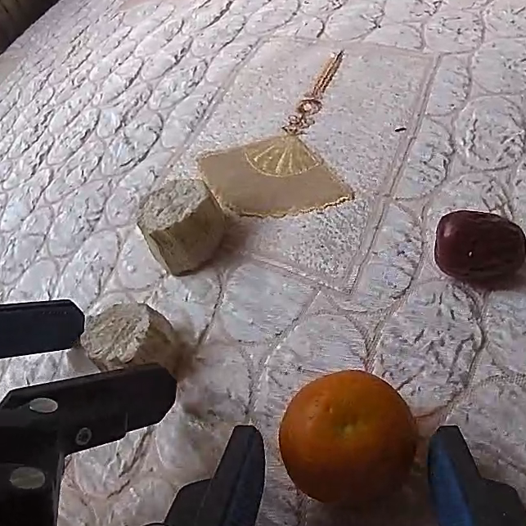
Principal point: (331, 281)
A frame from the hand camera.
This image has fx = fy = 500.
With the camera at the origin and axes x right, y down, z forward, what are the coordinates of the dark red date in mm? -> (41, -18, 140)
